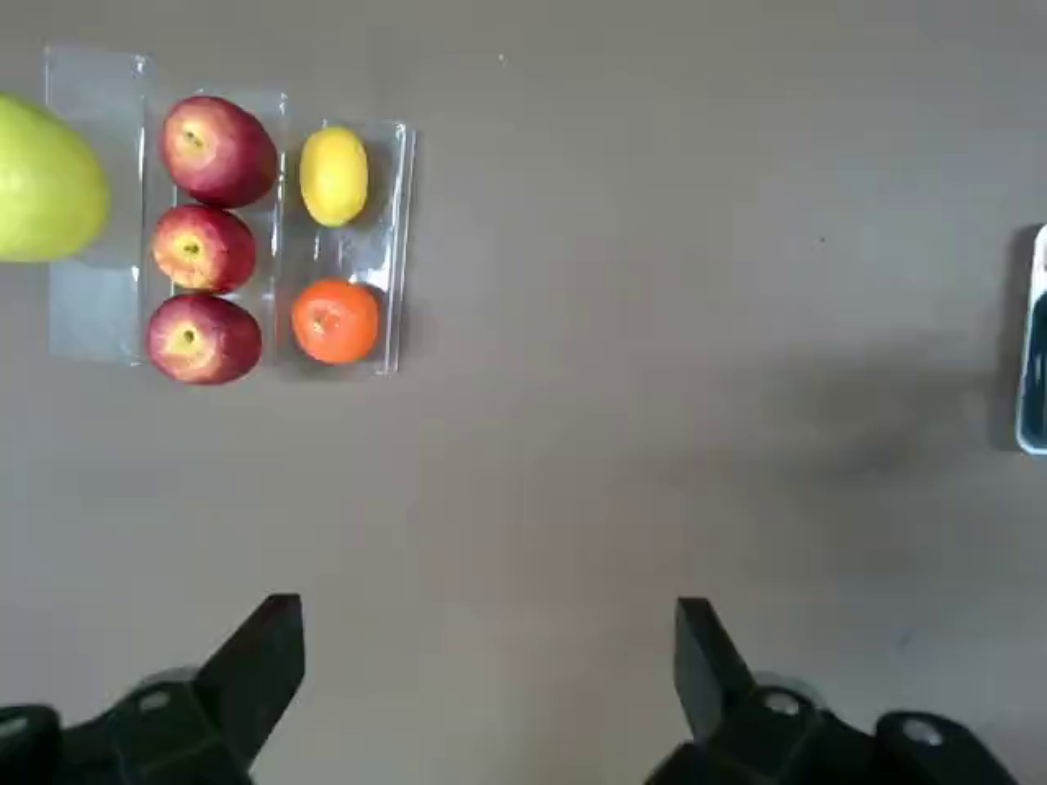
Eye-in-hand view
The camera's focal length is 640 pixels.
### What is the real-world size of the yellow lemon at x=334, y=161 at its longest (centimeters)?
8.2cm

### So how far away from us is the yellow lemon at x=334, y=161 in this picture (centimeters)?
53.1cm

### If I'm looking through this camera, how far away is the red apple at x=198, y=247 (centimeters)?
48.9cm

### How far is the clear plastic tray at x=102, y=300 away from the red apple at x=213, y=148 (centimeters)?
15.6cm

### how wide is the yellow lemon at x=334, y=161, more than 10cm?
nope

